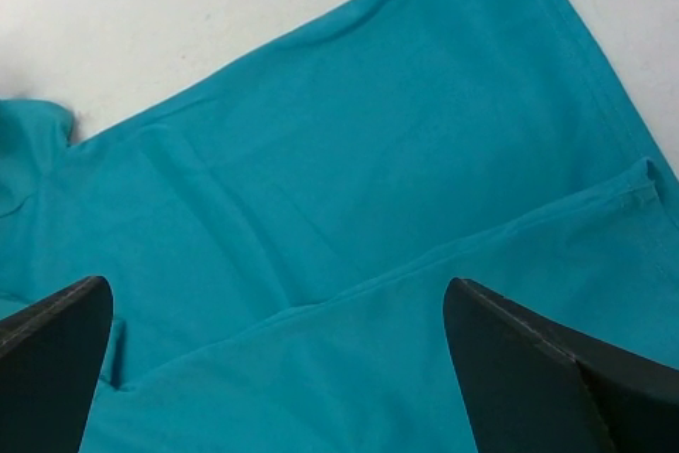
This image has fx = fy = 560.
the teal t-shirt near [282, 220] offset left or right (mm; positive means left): -6
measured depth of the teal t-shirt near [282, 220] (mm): 377
